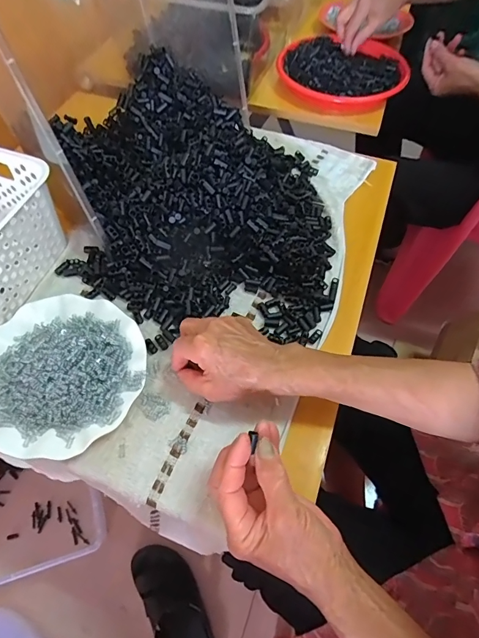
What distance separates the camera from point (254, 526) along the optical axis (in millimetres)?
293

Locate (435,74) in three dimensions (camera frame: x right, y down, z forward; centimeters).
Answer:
(35.8, -44.5, 74.6)

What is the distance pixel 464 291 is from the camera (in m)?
1.25

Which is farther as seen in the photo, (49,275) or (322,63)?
(322,63)

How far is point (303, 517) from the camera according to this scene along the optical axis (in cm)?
28.6

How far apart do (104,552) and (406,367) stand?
705 millimetres

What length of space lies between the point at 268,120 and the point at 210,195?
1.044 ft

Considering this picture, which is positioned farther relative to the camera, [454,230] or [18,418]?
[454,230]

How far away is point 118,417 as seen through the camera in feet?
1.24

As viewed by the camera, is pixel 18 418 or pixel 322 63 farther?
pixel 322 63

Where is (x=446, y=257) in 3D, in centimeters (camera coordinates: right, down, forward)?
(45.9, -13.4, 88.1)

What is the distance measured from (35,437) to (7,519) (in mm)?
572

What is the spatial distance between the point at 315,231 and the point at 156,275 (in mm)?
225

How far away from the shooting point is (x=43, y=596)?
2.234 ft

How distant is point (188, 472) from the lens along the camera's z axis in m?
0.37

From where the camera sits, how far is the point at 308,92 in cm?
71.0

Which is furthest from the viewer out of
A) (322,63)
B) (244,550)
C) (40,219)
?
(322,63)

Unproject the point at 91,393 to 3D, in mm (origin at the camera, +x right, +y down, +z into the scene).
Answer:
(-150, 76, 383)

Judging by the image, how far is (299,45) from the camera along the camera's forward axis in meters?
0.77

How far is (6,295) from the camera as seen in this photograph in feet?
1.46

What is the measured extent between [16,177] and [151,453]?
0.37 meters

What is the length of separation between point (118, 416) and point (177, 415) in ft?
0.20

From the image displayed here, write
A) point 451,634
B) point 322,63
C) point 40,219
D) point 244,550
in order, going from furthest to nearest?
point 322,63, point 40,219, point 451,634, point 244,550
